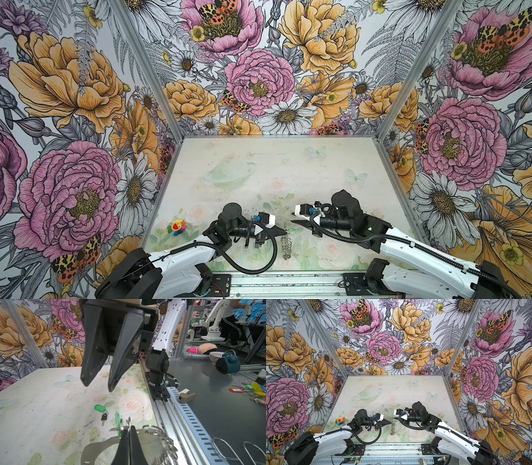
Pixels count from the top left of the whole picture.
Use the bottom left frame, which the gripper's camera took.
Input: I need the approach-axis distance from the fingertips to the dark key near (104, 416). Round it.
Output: 16 cm
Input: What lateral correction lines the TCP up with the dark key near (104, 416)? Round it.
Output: left 9 cm
